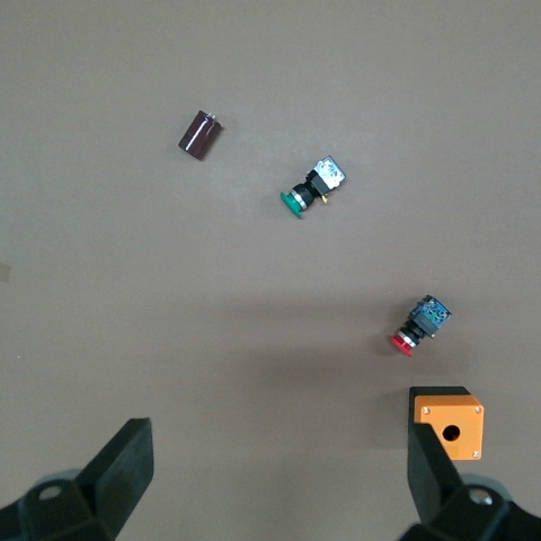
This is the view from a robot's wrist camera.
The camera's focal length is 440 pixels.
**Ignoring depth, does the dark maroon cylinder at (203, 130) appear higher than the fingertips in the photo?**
Yes.

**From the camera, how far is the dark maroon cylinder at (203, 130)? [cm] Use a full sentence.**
The camera is separated from the dark maroon cylinder at (203, 130) by 52.1 cm.

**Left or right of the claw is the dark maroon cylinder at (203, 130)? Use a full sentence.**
To bring the tool in line with the dark maroon cylinder at (203, 130), nudge it left.

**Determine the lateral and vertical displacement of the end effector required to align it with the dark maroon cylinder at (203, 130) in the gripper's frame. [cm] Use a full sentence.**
In the end effector's frame, pointing the fingers straight at the dark maroon cylinder at (203, 130) calls for a shift of 11.7 cm left and 18.7 cm up.

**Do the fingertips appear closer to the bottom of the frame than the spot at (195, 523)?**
No.

